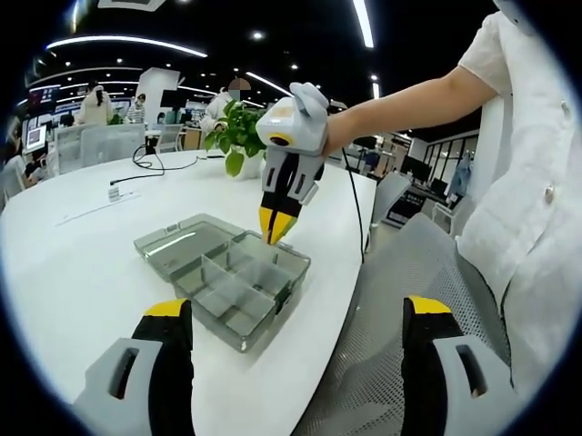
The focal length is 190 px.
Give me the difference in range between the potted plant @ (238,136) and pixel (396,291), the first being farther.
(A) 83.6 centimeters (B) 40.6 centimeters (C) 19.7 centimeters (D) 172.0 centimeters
(B)
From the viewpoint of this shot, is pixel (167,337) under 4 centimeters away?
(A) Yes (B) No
(B)
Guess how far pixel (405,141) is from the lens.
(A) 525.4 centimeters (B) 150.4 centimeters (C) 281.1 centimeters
(A)
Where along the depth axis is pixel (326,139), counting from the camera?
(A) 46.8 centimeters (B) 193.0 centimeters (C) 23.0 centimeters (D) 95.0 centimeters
(C)
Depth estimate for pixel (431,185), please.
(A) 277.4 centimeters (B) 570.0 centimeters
(A)
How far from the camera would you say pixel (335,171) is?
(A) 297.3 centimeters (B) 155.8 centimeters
(B)
